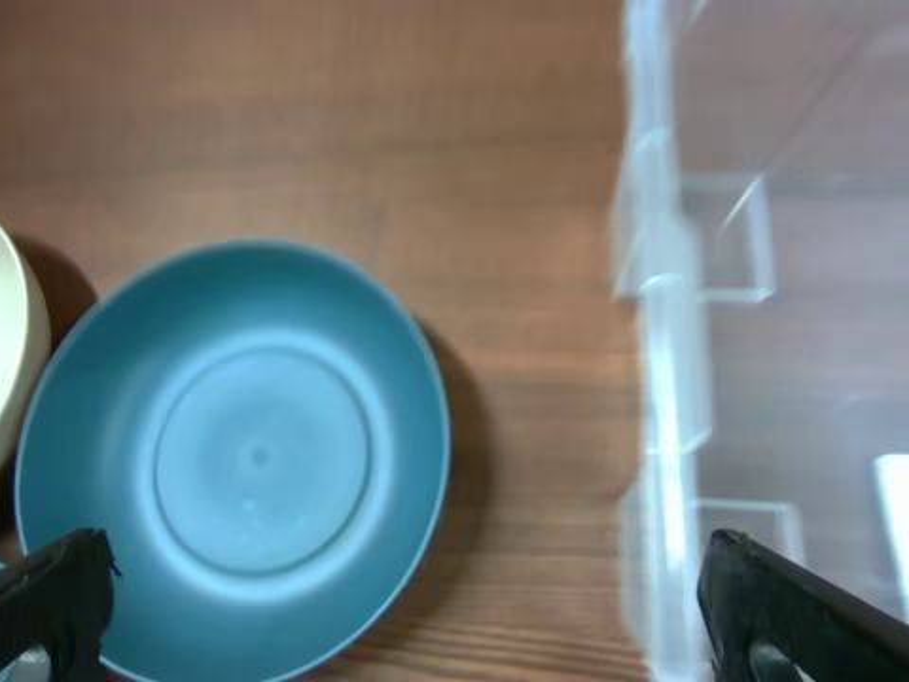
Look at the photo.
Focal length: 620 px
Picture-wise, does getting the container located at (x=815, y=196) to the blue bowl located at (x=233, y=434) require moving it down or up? down
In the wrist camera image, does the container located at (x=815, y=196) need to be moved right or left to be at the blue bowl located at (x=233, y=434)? left
